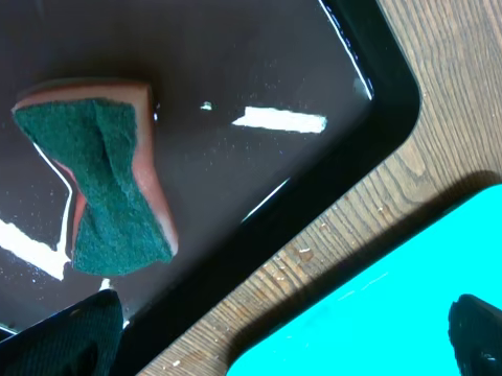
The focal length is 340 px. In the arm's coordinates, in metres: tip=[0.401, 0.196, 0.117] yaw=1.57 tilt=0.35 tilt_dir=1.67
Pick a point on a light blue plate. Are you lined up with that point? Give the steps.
Light blue plate: at (372, 332)
Spot straight below the gripper: (216, 167)
Gap right in the image ≈ 0.131 m
Gap up in the image ≈ -0.181 m
Image right, in the arm's axes = (cos(yaw), sin(yaw)) = (cos(1.57), sin(1.57)) = (0.001, 1.000)
Image up, in the arm's axes = (-sin(yaw), cos(yaw)) = (-1.000, 0.001)
Move = gap right · image right + gap up · image up = 0.131 · (0.001, 1.000) + (-0.181) · (-1.000, 0.001) = (0.181, 0.131) m
Goal = tip + move = (0.401, 0.196) + (0.181, 0.131) = (0.582, 0.327) m
Distance to move = √(0.181² + 0.131²) = 0.223 m
Lined up (within 0.02 m)? 0.223 ≥ 0.02, so no
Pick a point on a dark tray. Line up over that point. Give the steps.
Dark tray: at (240, 53)
Spot straight below the gripper: (216, 167)
Gap right in the image ≈ 0.017 m
Gap up in the image ≈ 0.062 m
Image right, in the arm's axes = (cos(yaw), sin(yaw)) = (cos(1.57), sin(1.57)) = (0.001, 1.000)
Image up, in the arm's axes = (-sin(yaw), cos(yaw)) = (-1.000, 0.001)
Move = gap right · image right + gap up · image up = 0.017 · (0.001, 1.000) + 0.062 · (-1.000, 0.001) = (-0.062, 0.017) m
Goal = tip + move = (0.401, 0.196) + (-0.062, 0.017) = (0.339, 0.213) m
Distance to move = √((-0.062)² + 0.017²) = 0.064 m
Lined up already (within 0.02 m)? 0.064 ≥ 0.02, so no
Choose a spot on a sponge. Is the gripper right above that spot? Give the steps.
Sponge: at (87, 121)
Spot straight below the gripper: (216, 167)
Gap right in the image ≈ -0.055 m
Gap up in the image ≈ 0.037 m
Image right, in the arm's axes = (cos(yaw), sin(yaw)) = (cos(1.57), sin(1.57)) = (0.001, 1.000)
Image up, in the arm's axes = (-sin(yaw), cos(yaw)) = (-1.000, 0.001)
Move = gap right · image right + gap up · image up = -0.055 · (0.001, 1.000) + 0.037 · (-1.000, 0.001) = (-0.037, -0.055) m
Goal = tip + move = (0.401, 0.196) + (-0.037, -0.055) = (0.364, 0.141) m
Distance to move = √((-0.037)² + (-0.055)²) = 0.066 m
Lined up (within 0.02 m)? 0.066 ≥ 0.02, so no
